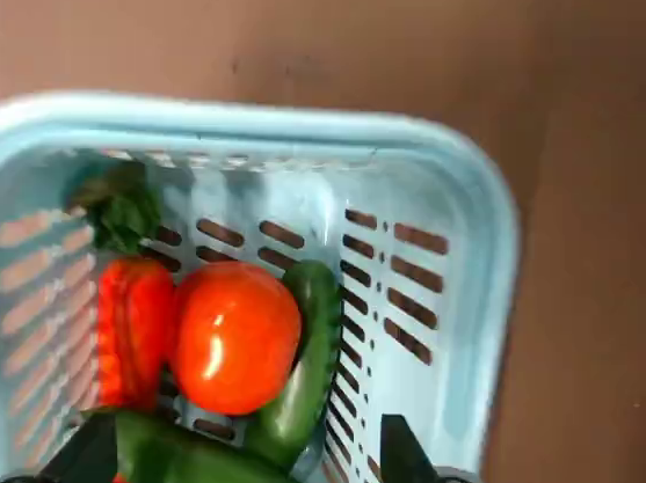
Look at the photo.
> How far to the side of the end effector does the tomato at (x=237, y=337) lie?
left 13 mm
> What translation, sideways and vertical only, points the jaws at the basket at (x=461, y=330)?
right 83 mm / up 23 mm
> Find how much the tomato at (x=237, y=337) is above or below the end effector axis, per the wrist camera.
up 4 mm
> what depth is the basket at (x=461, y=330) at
181 mm
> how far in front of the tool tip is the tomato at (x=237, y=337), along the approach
86 mm
